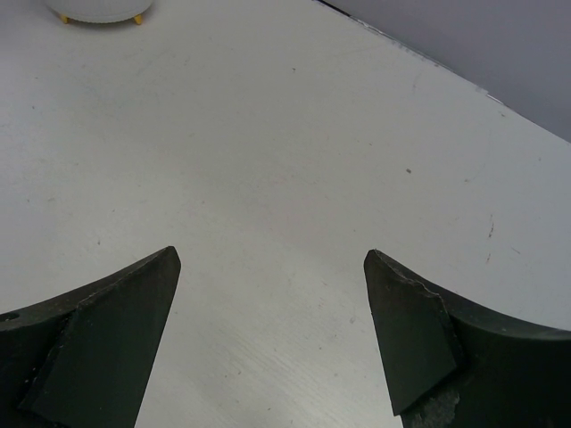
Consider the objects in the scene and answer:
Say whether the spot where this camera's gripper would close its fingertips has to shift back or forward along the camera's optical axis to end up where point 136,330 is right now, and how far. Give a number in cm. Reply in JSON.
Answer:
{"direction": "back", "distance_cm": 4.0}

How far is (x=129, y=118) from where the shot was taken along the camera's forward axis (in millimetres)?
386

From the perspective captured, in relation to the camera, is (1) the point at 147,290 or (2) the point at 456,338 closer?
(2) the point at 456,338

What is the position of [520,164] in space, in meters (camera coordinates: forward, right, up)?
(0.447, 0.303, 0.071)

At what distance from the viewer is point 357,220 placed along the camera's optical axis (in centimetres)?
36.4

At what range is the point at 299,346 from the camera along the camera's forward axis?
292 millimetres

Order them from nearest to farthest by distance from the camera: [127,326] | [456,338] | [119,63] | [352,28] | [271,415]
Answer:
[456,338] < [127,326] < [271,415] < [119,63] < [352,28]

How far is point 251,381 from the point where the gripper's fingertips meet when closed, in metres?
0.17

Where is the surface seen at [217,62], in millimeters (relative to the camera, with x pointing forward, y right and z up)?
(455, -90, 205)

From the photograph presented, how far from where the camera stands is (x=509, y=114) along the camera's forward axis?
1.629ft

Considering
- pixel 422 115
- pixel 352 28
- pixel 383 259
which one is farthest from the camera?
pixel 352 28

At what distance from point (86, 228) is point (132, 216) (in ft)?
0.13

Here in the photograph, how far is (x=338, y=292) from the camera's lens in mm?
321

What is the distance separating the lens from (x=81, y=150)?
355 mm

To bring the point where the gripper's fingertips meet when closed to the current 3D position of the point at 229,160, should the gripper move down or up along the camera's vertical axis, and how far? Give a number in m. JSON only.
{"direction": "up", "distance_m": 0.081}

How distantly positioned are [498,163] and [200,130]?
1.218ft

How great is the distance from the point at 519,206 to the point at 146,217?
16.39 inches

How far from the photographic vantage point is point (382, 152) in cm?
41.8

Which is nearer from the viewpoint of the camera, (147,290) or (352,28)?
(147,290)

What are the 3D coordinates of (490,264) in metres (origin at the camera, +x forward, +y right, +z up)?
(0.362, 0.214, -0.047)

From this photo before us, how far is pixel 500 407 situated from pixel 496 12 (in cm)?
57.6

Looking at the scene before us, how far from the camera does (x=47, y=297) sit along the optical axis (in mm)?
280

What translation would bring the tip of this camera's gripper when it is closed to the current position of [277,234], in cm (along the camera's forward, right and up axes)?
(19.2, -0.1, 0.2)

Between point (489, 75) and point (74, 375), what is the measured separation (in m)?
0.63

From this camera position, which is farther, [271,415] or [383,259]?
[271,415]

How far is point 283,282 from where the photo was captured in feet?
1.04

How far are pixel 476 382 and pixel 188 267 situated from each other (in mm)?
275
